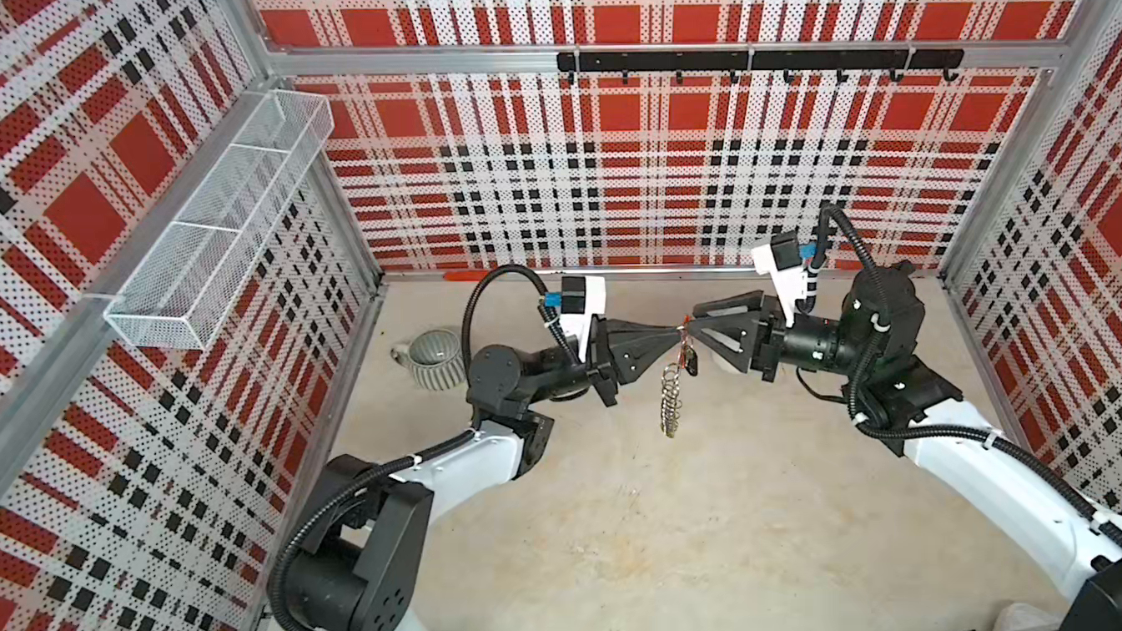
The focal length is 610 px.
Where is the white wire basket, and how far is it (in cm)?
(291, 128), 91.2 cm
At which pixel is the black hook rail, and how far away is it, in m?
(678, 64), 0.910 m
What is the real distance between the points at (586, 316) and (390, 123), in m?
0.632
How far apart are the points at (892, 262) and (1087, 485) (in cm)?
53.8
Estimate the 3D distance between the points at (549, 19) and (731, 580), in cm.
85.1
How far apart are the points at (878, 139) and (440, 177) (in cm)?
78.8
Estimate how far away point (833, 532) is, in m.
0.904
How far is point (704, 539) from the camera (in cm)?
89.0
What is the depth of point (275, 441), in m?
0.959
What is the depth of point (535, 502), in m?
0.937
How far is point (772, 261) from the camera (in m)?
0.619
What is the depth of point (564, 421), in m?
1.024
